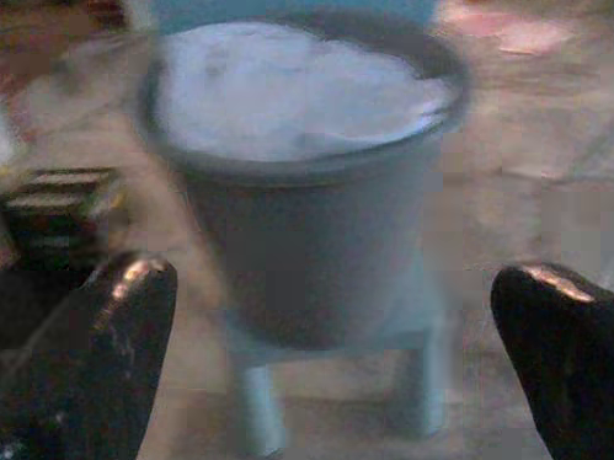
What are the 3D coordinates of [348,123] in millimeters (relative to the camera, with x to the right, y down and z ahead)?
(31, -77, 365)

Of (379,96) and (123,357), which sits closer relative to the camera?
(123,357)

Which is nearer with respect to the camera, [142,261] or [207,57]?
[142,261]

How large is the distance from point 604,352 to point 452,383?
34.56 inches

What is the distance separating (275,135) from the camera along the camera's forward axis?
1.185 ft

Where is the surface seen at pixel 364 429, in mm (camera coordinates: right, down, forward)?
(99, 342, 829)

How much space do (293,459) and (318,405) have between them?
0.10m

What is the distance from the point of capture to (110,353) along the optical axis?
0.224 ft

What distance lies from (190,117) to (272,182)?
0.12m

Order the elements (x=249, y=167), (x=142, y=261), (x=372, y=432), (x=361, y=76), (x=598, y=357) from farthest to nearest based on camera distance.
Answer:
(x=372, y=432) → (x=361, y=76) → (x=249, y=167) → (x=142, y=261) → (x=598, y=357)

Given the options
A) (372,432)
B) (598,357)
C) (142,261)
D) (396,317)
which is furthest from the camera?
(372,432)

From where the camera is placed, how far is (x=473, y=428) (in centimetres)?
81.9

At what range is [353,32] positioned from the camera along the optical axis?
57.6cm

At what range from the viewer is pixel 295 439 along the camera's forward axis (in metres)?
0.82

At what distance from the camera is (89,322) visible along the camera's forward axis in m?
0.07

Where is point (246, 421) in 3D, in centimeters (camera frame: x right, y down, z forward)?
(-9.3, 29.5, 74.8)

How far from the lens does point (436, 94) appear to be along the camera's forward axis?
0.41m

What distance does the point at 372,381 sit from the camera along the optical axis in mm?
886

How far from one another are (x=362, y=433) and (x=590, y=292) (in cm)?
82.1

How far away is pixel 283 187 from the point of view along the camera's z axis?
0.36 metres

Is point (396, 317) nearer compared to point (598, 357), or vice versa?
point (598, 357)

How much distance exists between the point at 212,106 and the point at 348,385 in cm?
61.8
